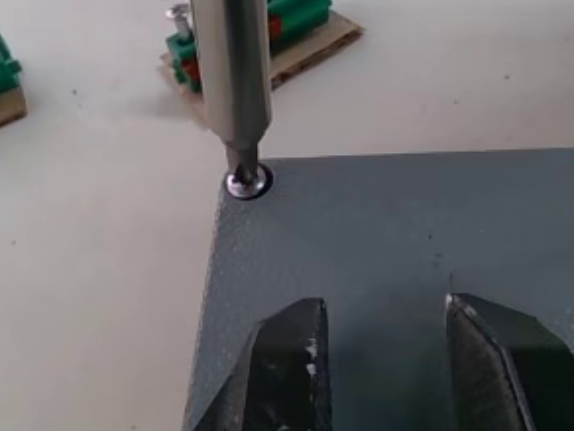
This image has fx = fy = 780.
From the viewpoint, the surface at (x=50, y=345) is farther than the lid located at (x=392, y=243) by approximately 6.7 centimeters.
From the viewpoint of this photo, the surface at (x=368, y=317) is 10.5 centimeters away.
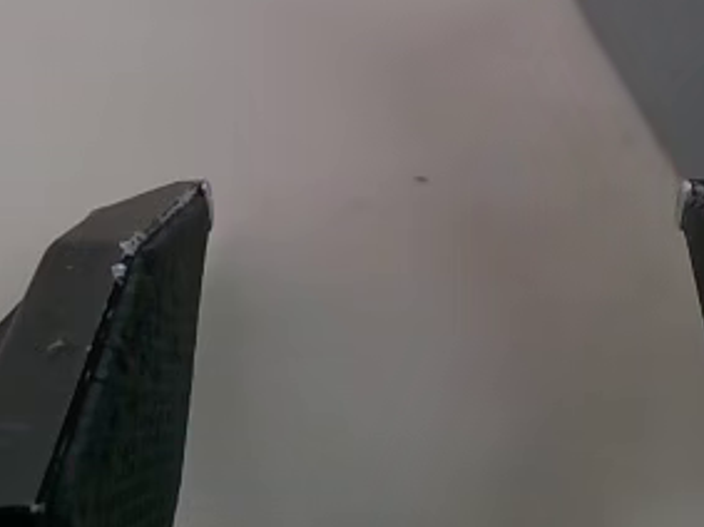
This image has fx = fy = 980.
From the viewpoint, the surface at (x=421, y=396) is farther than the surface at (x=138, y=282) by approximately 3.2 centimeters.
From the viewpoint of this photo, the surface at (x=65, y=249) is 7.5 centimeters away.
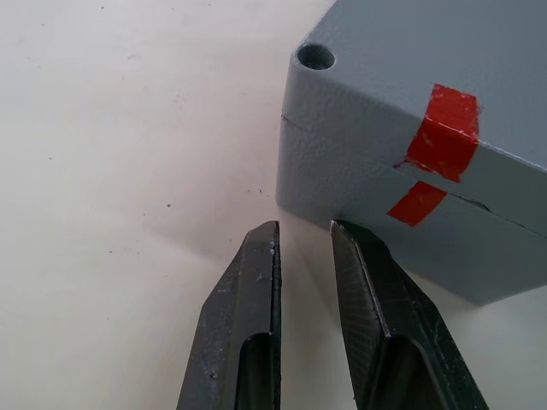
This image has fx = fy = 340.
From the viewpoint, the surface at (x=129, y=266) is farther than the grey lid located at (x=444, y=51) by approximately 3.4 centimeters.
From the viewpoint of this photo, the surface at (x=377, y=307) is 6.3 centimeters away.
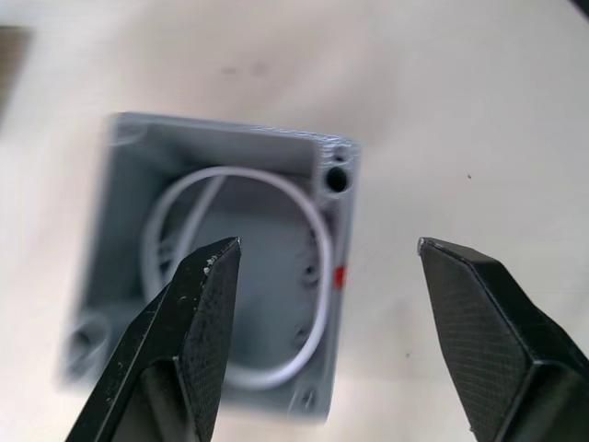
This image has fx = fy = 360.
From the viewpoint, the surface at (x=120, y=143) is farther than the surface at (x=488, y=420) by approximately 4.0 centimeters.
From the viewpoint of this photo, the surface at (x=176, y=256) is 11.9 centimeters away.
